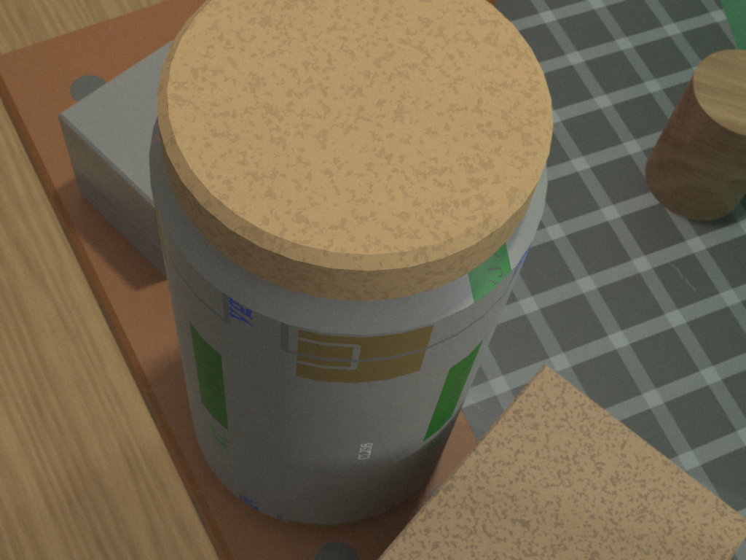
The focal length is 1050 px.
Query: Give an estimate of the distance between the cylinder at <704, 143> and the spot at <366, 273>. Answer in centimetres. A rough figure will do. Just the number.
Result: 20
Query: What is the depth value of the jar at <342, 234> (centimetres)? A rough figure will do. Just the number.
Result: 18
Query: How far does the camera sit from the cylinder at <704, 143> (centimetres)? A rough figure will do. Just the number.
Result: 34
